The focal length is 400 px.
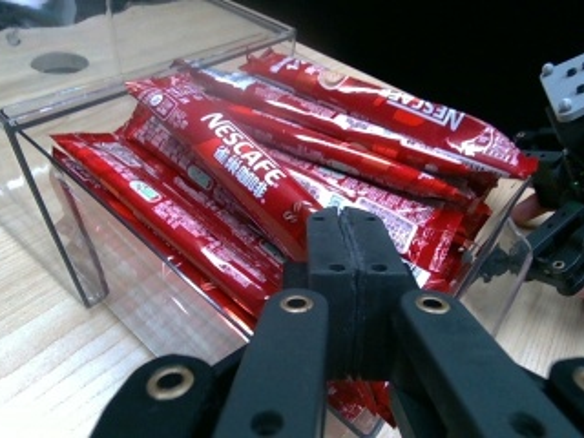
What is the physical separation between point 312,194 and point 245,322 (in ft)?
0.183

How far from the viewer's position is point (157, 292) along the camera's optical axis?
145 mm

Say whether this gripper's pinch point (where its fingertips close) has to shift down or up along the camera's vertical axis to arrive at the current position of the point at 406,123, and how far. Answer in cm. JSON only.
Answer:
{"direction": "up", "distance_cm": 5.0}

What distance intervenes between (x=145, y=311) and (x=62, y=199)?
5.5cm

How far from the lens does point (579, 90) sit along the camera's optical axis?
194 mm

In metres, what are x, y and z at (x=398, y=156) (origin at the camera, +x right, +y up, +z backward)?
(0.043, 0.025, -0.158)

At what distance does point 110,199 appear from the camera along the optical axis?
0.467 ft

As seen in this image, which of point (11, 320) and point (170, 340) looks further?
point (11, 320)

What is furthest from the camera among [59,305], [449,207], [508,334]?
[508,334]

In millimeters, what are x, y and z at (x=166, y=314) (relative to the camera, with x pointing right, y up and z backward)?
(-47, -36, -150)

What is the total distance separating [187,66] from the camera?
181 millimetres

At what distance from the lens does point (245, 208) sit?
0.132m

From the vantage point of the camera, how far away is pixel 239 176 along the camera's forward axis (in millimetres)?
114

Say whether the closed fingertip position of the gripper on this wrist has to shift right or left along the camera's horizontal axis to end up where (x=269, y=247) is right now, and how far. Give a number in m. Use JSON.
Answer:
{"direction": "left", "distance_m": 0.019}

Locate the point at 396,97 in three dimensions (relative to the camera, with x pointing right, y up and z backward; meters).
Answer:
(0.047, 0.054, -0.176)

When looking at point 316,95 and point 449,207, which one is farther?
point 316,95

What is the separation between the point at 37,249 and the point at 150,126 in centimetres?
10.4

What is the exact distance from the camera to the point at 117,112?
16.3 cm

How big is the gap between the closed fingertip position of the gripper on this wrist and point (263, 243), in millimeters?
25

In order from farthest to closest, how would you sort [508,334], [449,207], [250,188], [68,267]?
[508,334] > [68,267] > [449,207] > [250,188]

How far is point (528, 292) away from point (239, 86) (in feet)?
0.722

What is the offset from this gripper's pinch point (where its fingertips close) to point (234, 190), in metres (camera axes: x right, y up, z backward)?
(-0.029, 0.016, -0.006)

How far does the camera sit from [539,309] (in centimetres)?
24.4

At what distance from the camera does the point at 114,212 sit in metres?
0.139

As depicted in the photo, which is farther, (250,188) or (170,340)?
(170,340)

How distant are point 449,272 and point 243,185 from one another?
0.258ft

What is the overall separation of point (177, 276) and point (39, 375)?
0.109 m
